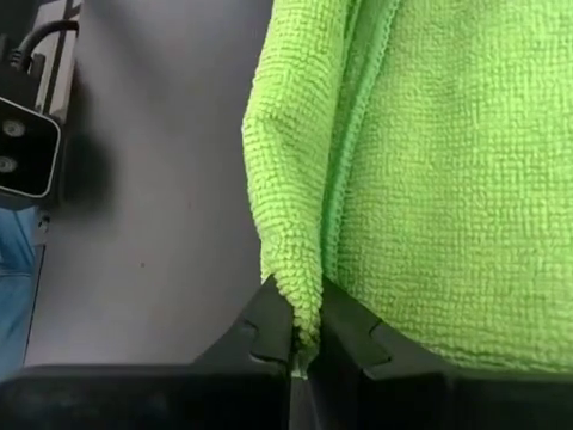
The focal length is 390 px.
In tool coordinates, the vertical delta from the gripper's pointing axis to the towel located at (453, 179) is 1.2 in up.
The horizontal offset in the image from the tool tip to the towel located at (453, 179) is 1.5 in right.
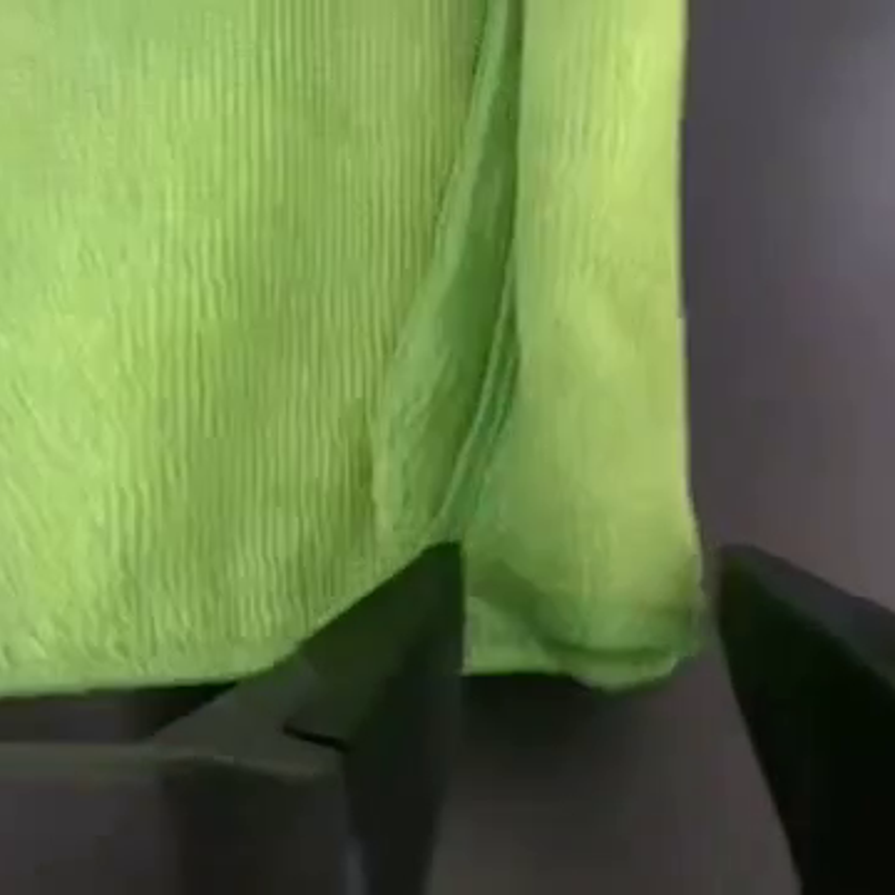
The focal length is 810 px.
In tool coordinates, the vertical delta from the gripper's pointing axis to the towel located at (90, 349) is 1.3 in up.
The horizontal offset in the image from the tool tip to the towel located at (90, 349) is 2.7 in left.
